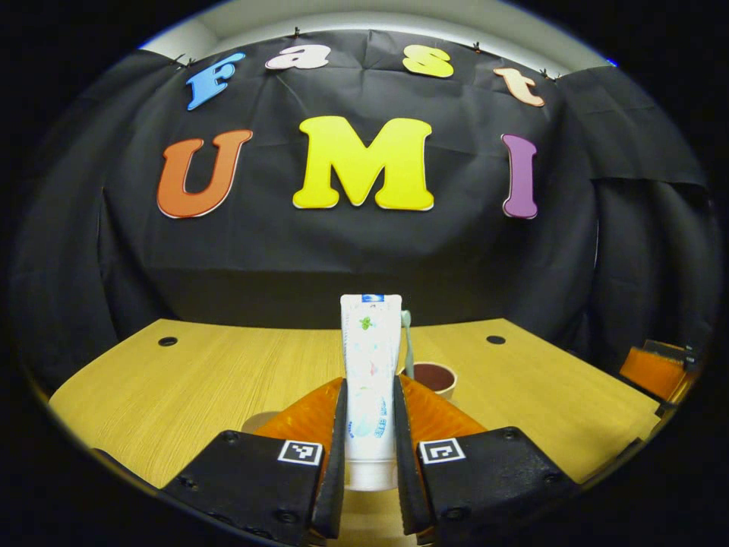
What's the distance to pixel (x=332, y=336) from the camera position? Roughly is fine. Spell it out.
Answer:
twenty-one inches
the camera and pixel (x=497, y=203) less than 42 inches apart? Answer yes or no.
Answer:
yes
Pixel (x=560, y=265) vs pixel (x=455, y=346): is the first one nearer the camera? Answer yes or no.
Answer:
no
Checking: how far is pixel (x=477, y=128) from my camera right now? Roughly is fine. Spell it out.
Answer:
twenty inches
Q: distance between pixel (x=497, y=203) and pixel (x=424, y=102)? Roughly is fine. Spell it out.
Answer:
fifteen inches
